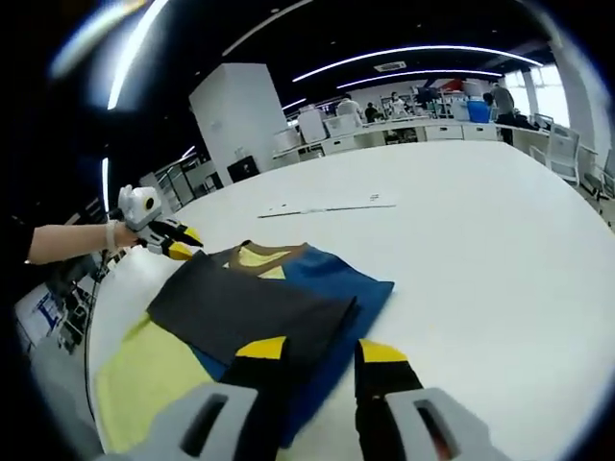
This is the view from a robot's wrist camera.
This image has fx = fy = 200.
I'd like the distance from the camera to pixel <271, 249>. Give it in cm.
Pixel <271, 249> has a depth from the camera of 27.8 cm.
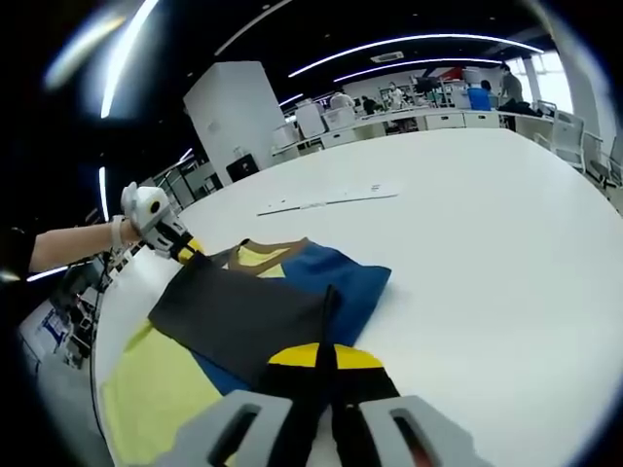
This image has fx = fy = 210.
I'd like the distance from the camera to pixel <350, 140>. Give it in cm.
Pixel <350, 140> has a depth from the camera of 192.7 cm.
